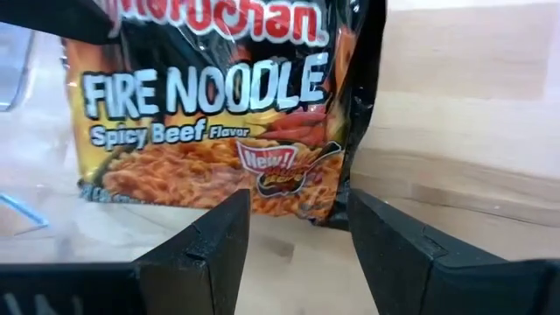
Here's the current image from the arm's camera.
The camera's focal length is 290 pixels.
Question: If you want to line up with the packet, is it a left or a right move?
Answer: That's left.

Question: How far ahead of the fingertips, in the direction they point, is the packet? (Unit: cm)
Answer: 1.7 centimetres along the approach axis.

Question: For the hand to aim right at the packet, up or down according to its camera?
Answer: Up in the wrist-cam view.

